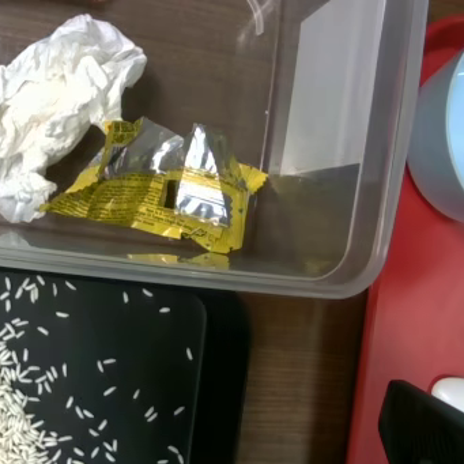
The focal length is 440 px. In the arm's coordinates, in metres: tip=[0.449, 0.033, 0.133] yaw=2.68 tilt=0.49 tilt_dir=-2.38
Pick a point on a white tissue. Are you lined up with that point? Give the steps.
White tissue: pixel (17, 121)
Where the gripper would land: (121, 312)
Error right in the image ≈ -0.049 m
Error up in the image ≈ 0.089 m
Image right, in the arm's axes = (cos(yaw), sin(yaw)) = (cos(2.68), sin(2.68)) = (-0.895, 0.445)
Image up, in the arm's axes = (-sin(yaw), cos(yaw)) = (-0.445, -0.895)
Move = error right × image right + error up × image up = -0.049 × (-0.895, 0.445) + 0.089 × (-0.445, -0.895) = (0.004, -0.101) m
New position = tip + move = (0.449, 0.033) + (0.004, -0.101) = (0.453, -0.068) m
Distance to move = √(0.004² + (-0.101)²) = 0.101 m
Lined up (within 0.02 m)? 0.101 ≥ 0.02, so no
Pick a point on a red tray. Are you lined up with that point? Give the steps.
Red tray: pixel (459, 321)
Where the gripper would land: (121, 312)
Error right in the image ≈ 0.212 m
Error up in the image ≈ -0.012 m
Image right, in the arm's axes = (cos(yaw), sin(yaw)) = (cos(2.68), sin(2.68)) = (-0.895, 0.445)
Image up, in the arm's axes = (-sin(yaw), cos(yaw)) = (-0.445, -0.895)
Move = error right × image right + error up × image up = 0.212 × (-0.895, 0.445) + (-0.012) × (-0.445, -0.895) = (-0.184, 0.105) m
New position = tip + move = (0.449, 0.033) + (-0.184, 0.105) = (0.265, 0.138) m
Distance to move = √((-0.184)² + 0.105²) = 0.212 m
Lined up (within 0.02 m)? 0.212 ≥ 0.02, so no
